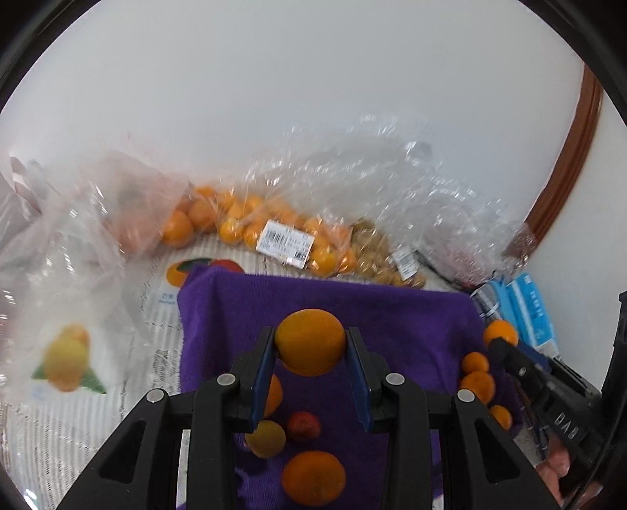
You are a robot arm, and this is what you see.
(1) Which is nearer to bumping into the bottom border of the picture: the green fruit at pixel [266, 441] or the large orange at pixel [310, 339]?
Solution: the green fruit
(2) Would the left arm have the shorter reach to the purple towel at pixel [423, 332], if arms stood at the photo's left and right edges?
Solution: no
